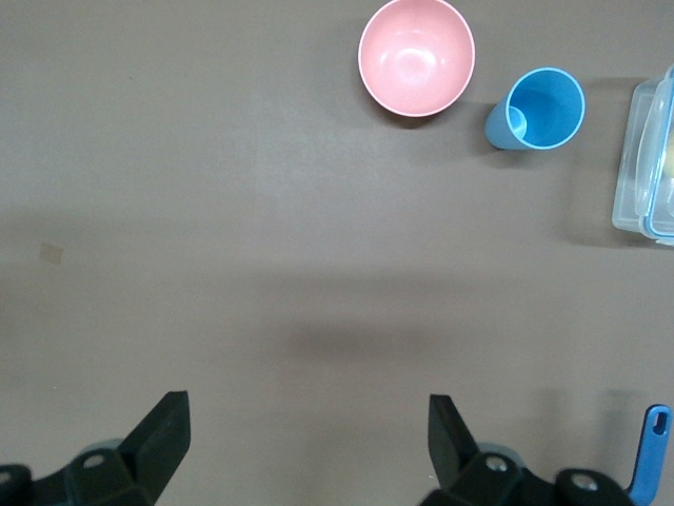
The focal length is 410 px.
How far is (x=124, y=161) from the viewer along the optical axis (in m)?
0.539

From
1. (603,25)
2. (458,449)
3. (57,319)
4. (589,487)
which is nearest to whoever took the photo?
(589,487)

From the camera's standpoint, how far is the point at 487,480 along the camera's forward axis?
98 millimetres

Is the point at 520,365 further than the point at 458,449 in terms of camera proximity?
Yes

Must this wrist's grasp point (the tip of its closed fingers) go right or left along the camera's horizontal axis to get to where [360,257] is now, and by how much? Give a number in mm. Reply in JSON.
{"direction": "right", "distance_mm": 39}

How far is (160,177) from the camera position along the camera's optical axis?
0.541 metres

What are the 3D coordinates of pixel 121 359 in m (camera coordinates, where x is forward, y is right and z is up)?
(0.573, -0.309, -0.149)

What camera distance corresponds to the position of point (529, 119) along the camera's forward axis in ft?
1.687

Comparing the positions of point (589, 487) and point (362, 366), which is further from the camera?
point (362, 366)

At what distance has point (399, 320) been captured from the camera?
560 mm

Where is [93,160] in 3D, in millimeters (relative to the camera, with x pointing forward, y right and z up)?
(540, -329, 125)

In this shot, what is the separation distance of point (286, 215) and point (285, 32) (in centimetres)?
23.3

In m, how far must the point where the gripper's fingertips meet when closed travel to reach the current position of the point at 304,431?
0.463

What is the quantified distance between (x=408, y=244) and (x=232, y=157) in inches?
10.22

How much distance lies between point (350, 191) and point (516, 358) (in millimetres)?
327

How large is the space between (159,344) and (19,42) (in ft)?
1.419

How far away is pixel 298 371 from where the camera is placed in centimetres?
57.1

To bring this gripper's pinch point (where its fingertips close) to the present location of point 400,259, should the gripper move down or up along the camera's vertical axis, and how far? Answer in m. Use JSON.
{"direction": "up", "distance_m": 0.053}

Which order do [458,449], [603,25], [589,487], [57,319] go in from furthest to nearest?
[57,319] > [603,25] > [458,449] > [589,487]

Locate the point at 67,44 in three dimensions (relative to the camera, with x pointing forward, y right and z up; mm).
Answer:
(522, -351, 271)

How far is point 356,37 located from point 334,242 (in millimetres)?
264

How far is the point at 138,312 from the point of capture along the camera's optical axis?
564mm

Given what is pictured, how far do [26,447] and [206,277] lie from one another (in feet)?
1.230

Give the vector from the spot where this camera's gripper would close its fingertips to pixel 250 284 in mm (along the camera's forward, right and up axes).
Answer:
(393, -111, 20)

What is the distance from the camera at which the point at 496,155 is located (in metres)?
0.532

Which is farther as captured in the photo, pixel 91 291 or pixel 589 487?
pixel 91 291

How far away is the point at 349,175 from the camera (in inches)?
21.14
